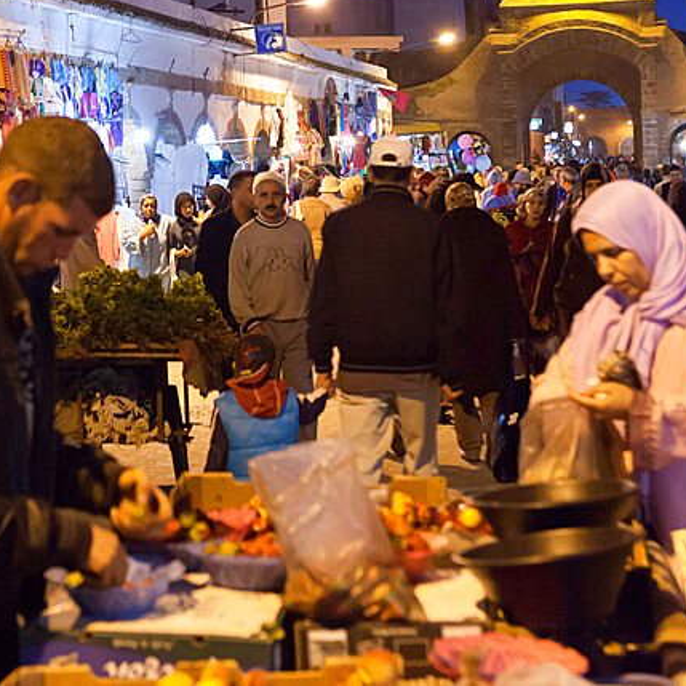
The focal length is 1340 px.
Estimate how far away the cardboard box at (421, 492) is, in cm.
353.9
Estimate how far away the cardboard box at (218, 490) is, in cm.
356.4
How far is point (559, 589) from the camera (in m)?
2.59
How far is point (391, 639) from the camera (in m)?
2.56
